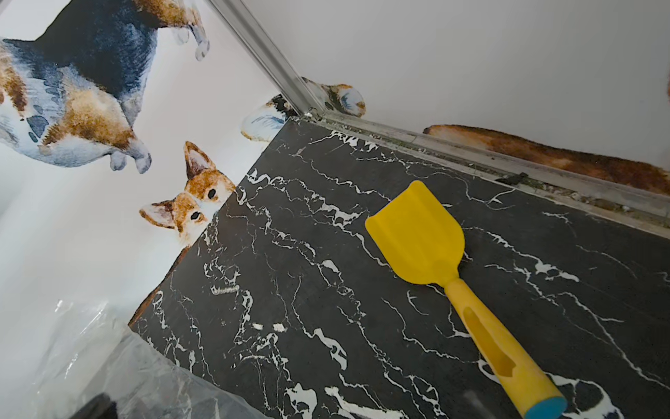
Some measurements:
Is point column 223, row 298 in front of the yellow scoop at column 425, row 241, as seen from the camera? No.
Does point column 362, row 16 fall at a range of less than 200 mm from the camera? No.
what is distance of point column 559, row 325 to the camera About 255 mm.
Report the depth value at point column 140, row 88. About 483 mm.
What's the spatial distance between the yellow scoop at column 425, row 241 and point column 223, row 298? About 285 mm.
At what distance from the camera does point column 472, row 384 appear? About 263 mm.
Where along the depth axis is point column 611, row 270, counting from the camera? About 257 mm.
Estimate the distance from the camera to point column 431, row 187. About 366 mm.
